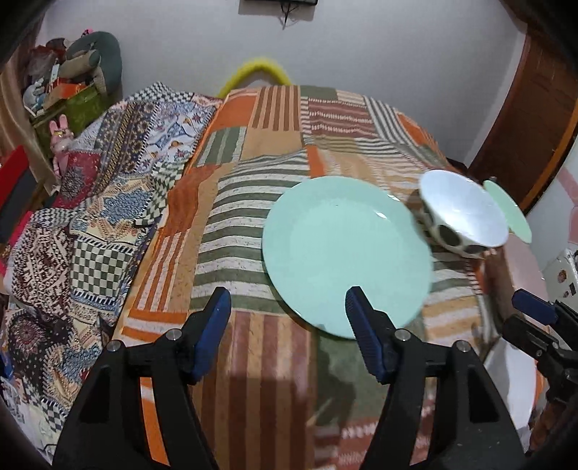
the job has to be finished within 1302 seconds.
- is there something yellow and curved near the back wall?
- yes, there's a yellow curved thing by the back wall.
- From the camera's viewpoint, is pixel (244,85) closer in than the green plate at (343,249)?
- no
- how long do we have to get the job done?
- 1302 seconds
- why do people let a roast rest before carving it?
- resting helps the meat keep its juices when it's cut.
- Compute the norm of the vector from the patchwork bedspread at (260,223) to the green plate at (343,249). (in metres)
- Roughly 0.089 meters in a straight line.
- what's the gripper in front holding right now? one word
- nothing
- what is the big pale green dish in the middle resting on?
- a striped cloth
